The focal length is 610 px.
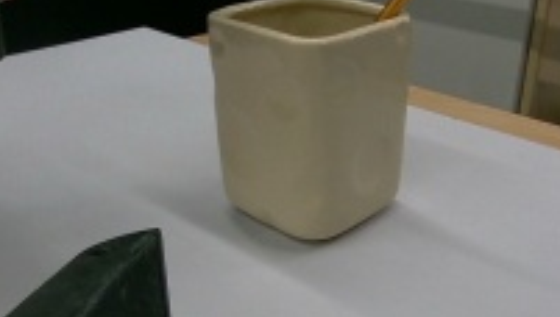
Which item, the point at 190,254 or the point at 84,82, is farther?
the point at 84,82

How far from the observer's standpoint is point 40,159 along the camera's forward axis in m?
0.418

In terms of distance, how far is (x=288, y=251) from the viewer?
0.307m

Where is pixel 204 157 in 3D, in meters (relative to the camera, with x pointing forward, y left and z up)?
(0.415, 0.048, 0.000)

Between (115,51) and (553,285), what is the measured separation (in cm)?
50.6

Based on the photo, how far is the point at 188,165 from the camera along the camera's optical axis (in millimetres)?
404

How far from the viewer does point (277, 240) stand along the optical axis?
318 mm

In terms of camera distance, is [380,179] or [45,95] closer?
[380,179]

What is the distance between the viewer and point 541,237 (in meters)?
0.309

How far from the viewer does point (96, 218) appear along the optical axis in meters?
0.346

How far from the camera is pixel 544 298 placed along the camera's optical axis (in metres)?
0.262

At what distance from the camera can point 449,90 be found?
5.374ft

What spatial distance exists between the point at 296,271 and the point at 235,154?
0.229ft

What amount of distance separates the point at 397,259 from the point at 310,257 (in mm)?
43

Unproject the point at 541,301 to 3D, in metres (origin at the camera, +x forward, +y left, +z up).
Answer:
(0.261, -0.120, -0.066)

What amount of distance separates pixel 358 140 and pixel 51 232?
16.9 cm
